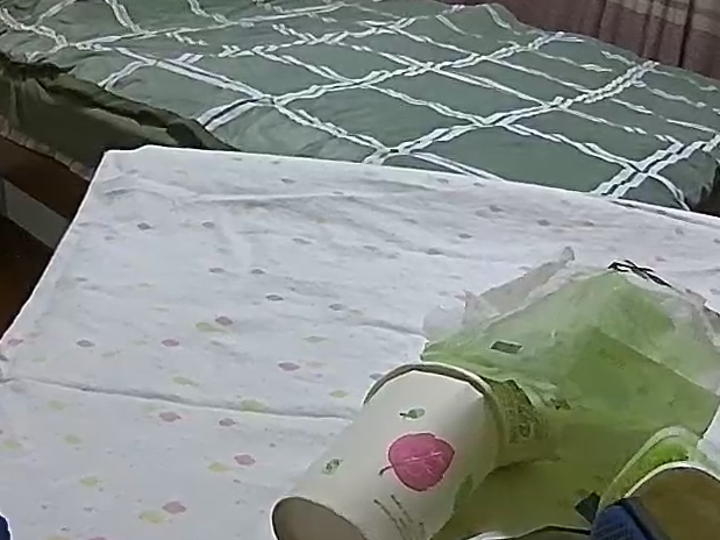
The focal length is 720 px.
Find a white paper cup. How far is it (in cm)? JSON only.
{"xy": [385, 485], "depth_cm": 25.4}
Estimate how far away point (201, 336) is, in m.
0.42
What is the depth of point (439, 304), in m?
0.46
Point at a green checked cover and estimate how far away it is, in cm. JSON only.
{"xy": [300, 61], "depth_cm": 165.2}
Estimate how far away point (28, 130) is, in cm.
164.3
